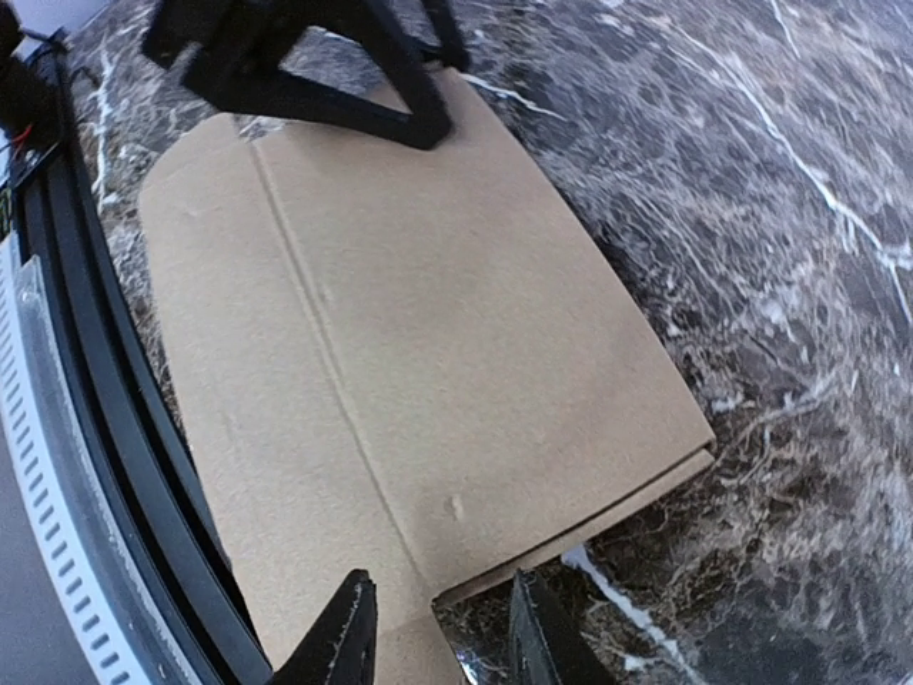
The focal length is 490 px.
> If the gripper were moved to the right, would it end up farther from the white slotted strip? Return a boolean.
True
> So in this shot, is the white slotted strip right or left of the cardboard seen at (430, 393)?
Left.
> In the camera frame, which vertical direction should the end effector take to move away from the cardboard seen at (430, 393): up or down?
Down.
> As seen in this image, should the gripper go up or down to move away from the white slotted strip?
Up.
